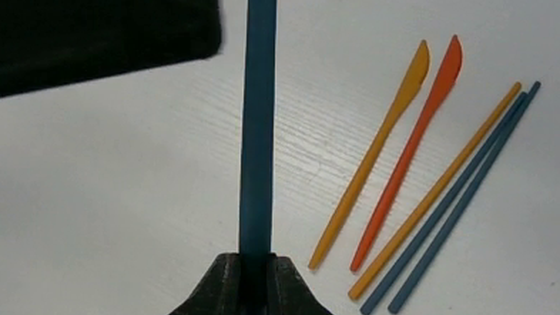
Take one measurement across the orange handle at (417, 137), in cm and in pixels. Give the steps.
Actual span ≈ 17.7 cm
Edge pixels: (359, 267), (460, 45)
Apparent span = √((460 − 359)² + (267 − 45)²) = 244 px
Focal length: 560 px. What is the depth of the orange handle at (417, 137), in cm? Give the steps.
Depth = focal length × actual span / apparent span = 560 × 17.7 / 244 = 40.6 cm
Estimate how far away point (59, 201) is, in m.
0.457
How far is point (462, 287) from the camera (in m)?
0.356
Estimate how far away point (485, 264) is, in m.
0.356
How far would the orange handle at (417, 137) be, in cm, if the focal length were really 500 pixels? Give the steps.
Depth = focal length × actual span / apparent span = 500 × 17.7 / 244 = 36.3 cm
